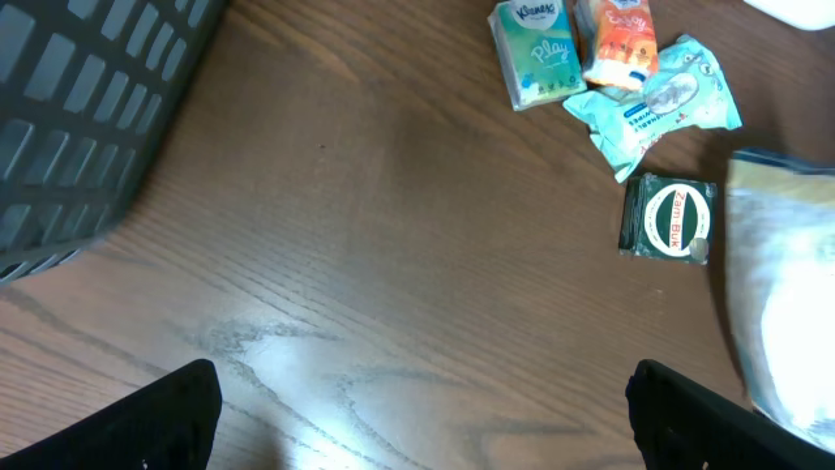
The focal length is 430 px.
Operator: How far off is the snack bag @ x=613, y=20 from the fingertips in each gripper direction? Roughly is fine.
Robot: Right: 13cm / up: 8cm / forward: 26cm
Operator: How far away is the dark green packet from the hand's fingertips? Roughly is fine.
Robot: ~30cm
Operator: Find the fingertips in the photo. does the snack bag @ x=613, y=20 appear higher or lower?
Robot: Higher
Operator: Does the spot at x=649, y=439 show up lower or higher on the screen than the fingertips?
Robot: Lower
